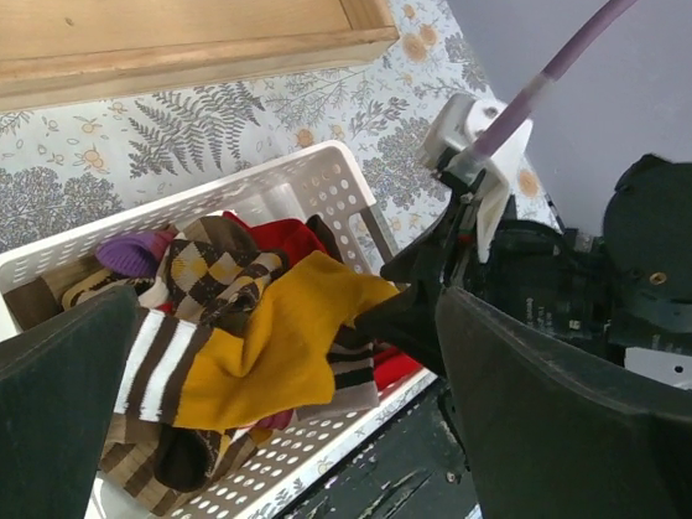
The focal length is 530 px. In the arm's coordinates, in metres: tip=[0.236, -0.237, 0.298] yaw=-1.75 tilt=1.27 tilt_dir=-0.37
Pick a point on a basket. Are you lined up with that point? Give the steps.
Basket: pixel (308, 183)
Going straight down, the gripper lands at: (90, 369)
Error right in the picture ≈ 0.165 m
Error up in the picture ≈ 0.170 m
Picture right, in the arm's axes = (cos(yaw), sin(yaw)) = (cos(-1.75), sin(-1.75)) = (-0.178, -0.984)
Picture up, in the arm's axes = (-sin(yaw), cos(yaw)) = (0.984, -0.178)
Move = error right × picture right + error up × picture up = 0.165 × (-0.178, -0.984) + 0.170 × (0.984, -0.178) = (0.138, -0.193) m
Target = tip + move = (0.236, -0.237) + (0.138, -0.193) = (0.374, -0.430) m
Distance to move = √(0.138² + (-0.193)²) = 0.237 m
Lined up (within 0.02 m)? 0.237 ≥ 0.02, so no
